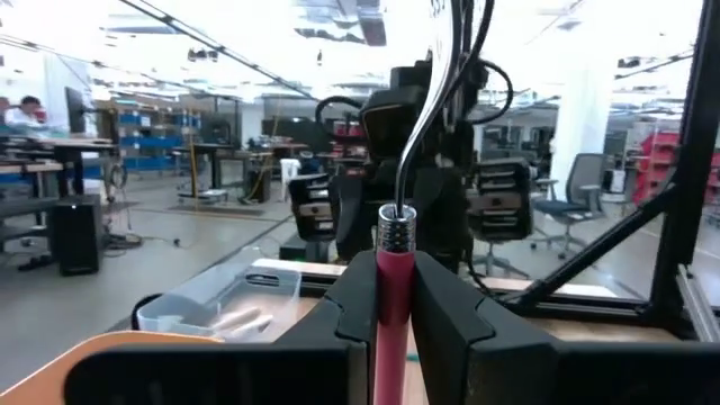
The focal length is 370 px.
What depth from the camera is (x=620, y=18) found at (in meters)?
4.24

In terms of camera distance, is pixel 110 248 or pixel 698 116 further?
pixel 110 248

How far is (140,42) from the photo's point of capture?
4.82 meters

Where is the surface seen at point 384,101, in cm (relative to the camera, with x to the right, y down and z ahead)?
(1.6, -7.8, 27.5)

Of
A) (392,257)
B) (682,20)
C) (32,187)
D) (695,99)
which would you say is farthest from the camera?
(682,20)

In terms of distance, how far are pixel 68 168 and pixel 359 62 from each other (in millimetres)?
3619

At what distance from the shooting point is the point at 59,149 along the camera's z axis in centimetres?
327.7

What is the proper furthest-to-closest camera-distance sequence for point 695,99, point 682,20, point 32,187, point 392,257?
point 682,20 > point 32,187 > point 695,99 > point 392,257

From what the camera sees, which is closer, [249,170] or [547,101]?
[547,101]

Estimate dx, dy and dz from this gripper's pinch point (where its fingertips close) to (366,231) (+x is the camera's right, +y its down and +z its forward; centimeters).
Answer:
(-0.7, -0.2, 14.1)

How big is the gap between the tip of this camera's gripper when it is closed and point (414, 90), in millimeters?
210

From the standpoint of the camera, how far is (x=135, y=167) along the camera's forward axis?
5219 millimetres

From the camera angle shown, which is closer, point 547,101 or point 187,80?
point 547,101

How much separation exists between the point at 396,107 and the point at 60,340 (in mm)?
2542

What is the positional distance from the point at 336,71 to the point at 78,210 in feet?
11.62

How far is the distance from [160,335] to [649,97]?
228.10 inches

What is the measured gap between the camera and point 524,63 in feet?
14.96

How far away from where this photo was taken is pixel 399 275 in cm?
9.2

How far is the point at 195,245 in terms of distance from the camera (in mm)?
3683

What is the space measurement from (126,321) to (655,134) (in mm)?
5817

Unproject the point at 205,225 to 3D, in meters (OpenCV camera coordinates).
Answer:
(-1.919, 0.245, 4.443)

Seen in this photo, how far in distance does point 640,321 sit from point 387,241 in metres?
0.70

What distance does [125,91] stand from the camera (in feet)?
16.36

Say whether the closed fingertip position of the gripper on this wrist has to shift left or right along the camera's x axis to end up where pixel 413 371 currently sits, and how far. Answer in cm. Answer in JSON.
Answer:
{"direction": "right", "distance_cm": 5.4}

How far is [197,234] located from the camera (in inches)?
159.31

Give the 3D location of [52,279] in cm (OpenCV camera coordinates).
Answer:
(-237.0, 56.6, 275.6)

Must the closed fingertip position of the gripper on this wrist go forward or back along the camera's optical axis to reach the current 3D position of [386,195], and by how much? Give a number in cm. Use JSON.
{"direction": "forward", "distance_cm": 17.4}
